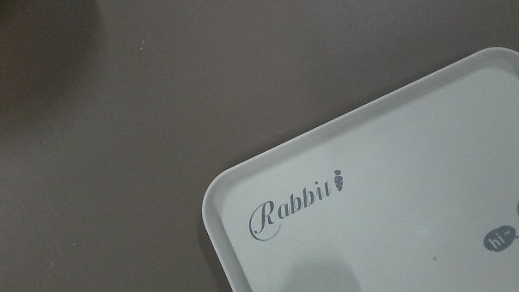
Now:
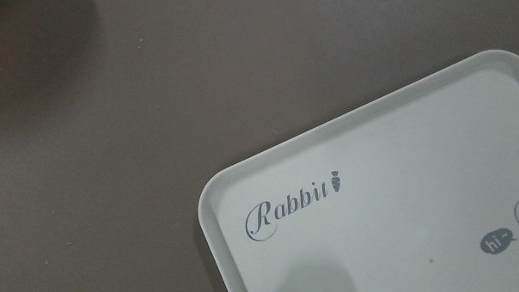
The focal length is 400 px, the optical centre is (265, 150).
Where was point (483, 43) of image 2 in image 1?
[484, 41]
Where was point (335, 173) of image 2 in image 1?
[338, 172]
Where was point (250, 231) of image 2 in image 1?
[254, 231]
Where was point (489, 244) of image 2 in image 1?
[492, 241]
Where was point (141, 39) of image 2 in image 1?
[143, 41]
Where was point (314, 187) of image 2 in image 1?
[317, 186]
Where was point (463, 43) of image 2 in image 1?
[464, 41]
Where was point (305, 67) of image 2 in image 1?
[307, 67]
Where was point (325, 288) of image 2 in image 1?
[329, 287]
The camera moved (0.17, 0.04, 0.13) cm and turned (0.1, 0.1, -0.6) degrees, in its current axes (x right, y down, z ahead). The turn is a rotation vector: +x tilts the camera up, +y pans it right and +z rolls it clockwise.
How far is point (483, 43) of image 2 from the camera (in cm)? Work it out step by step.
Same point in image 1: (484, 41)
Lens distortion: small
Without the rotation = (484, 41) rotated by (-0.1, -0.1, 0.6) degrees = (484, 44)
Disparity in x = 484 - 483 = 1 px, too small to triangulate
Depth ≈ 36.0 cm
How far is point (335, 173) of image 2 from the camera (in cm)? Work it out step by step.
Same point in image 1: (338, 172)
Lens distortion: small
Without the rotation = (338, 172) rotated by (-0.1, -0.1, 0.6) degrees = (337, 173)
Disparity in x = 337 - 335 = 2 px, too small to triangulate
Depth ≈ 32.8 cm
